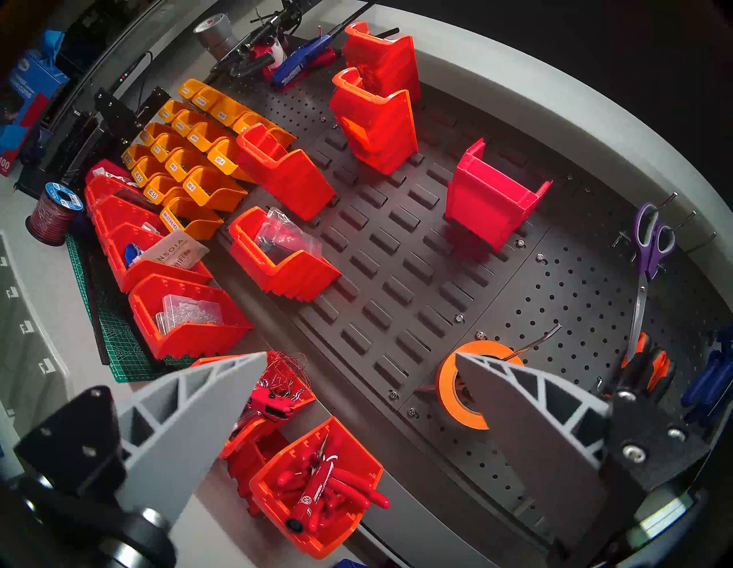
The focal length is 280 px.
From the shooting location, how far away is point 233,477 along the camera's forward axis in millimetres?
360

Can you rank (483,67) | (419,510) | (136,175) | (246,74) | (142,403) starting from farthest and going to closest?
1. (483,67)
2. (136,175)
3. (246,74)
4. (419,510)
5. (142,403)

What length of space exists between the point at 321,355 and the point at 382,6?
1076 millimetres

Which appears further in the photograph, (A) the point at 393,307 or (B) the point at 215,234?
(B) the point at 215,234

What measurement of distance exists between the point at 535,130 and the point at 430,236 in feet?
1.262

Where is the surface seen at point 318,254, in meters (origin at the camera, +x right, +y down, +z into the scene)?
(-0.071, -0.044, 0.453)

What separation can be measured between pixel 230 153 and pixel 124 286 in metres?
0.324

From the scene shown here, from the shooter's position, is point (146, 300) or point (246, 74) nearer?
point (146, 300)

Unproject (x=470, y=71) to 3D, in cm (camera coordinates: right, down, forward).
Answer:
(27.2, -52.8, 62.2)

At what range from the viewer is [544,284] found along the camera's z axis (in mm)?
394

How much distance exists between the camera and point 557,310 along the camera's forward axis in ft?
1.251

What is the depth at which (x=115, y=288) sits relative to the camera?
48.5 centimetres

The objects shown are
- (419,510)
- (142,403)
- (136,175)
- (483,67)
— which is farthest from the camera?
(483,67)

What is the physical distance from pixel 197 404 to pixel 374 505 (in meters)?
0.408

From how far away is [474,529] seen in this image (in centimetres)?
34.4

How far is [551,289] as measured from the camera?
0.390 m

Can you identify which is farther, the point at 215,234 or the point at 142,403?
the point at 215,234

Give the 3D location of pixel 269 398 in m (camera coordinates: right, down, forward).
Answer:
(-0.104, 0.131, 0.303)

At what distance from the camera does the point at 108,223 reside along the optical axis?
0.448m

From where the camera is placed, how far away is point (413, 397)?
40.5cm

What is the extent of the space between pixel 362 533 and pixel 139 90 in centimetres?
168.0

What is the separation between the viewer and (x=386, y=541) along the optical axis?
0.340m

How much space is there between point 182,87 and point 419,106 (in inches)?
23.75
